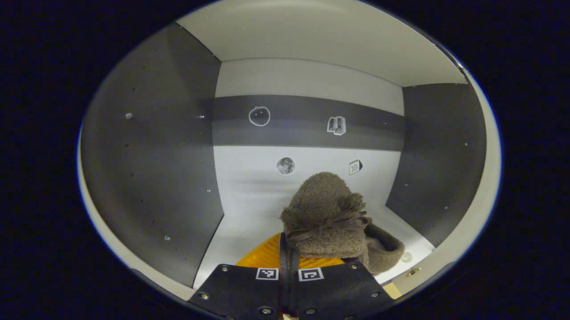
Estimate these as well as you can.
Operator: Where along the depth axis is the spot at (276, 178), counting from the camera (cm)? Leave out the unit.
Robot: 41.7
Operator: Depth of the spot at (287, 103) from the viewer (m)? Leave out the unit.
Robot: 0.364
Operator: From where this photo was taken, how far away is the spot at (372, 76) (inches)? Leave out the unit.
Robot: 13.2
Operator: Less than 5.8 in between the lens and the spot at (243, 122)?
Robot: Nope.
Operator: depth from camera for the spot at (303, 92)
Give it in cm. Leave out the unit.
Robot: 35.7
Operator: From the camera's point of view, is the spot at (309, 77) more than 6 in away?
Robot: Yep.
